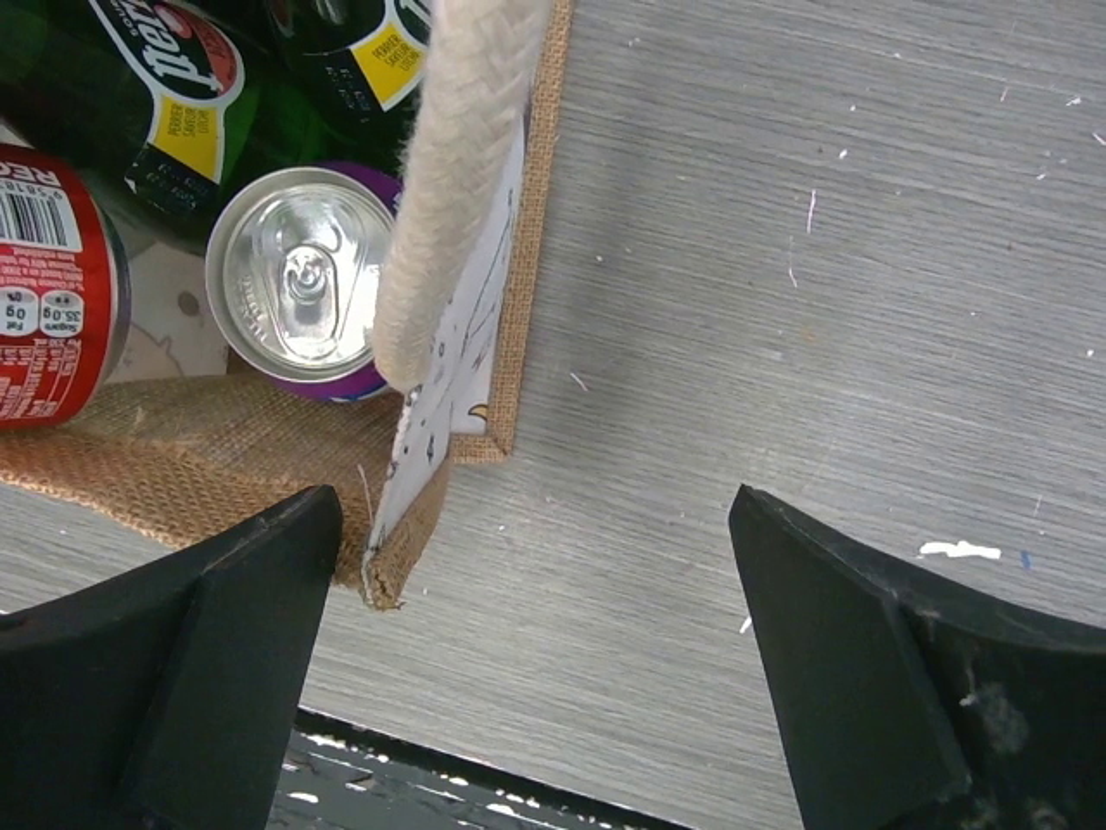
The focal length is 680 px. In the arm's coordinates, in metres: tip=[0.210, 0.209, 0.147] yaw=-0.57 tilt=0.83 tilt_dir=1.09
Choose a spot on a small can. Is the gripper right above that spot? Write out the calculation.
Small can: at (63, 258)
Going straight down, the gripper lands at: (569, 449)
Error right in the image ≈ -0.099 m
Error up in the image ≈ 0.053 m
Image right, in the arm's axes = (cos(yaw), sin(yaw)) = (cos(-0.57), sin(-0.57)) = (0.842, -0.540)
Image up, in the arm's axes = (-sin(yaw), cos(yaw)) = (0.540, 0.842)
Move = error right · image right + error up · image up = -0.099 · (0.842, -0.540) + 0.053 · (0.540, 0.842) = (-0.055, 0.098) m
New position = tip + move = (0.210, 0.209) + (-0.055, 0.098) = (0.155, 0.307) m
Length of the move = √((-0.055)² + 0.098²) = 0.112 m
Lined up (within 0.02 m)? 0.112 ≥ 0.02, so no
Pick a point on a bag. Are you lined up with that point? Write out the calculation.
Bag: at (182, 457)
Going straight down, the gripper lands at: (569, 449)
Error right in the image ≈ -0.086 m
Error up in the image ≈ 0.009 m
Image right, in the arm's axes = (cos(yaw), sin(yaw)) = (cos(-0.57), sin(-0.57)) = (0.842, -0.540)
Image up, in the arm's axes = (-sin(yaw), cos(yaw)) = (0.540, 0.842)
Move = error right · image right + error up · image up = -0.086 · (0.842, -0.540) + 0.009 · (0.540, 0.842) = (-0.068, 0.054) m
New position = tip + move = (0.210, 0.209) + (-0.068, 0.054) = (0.142, 0.263) m
Length of the move = √((-0.068)² + 0.054²) = 0.087 m
Lined up (within 0.02 m)? 0.087 ≥ 0.02, so no
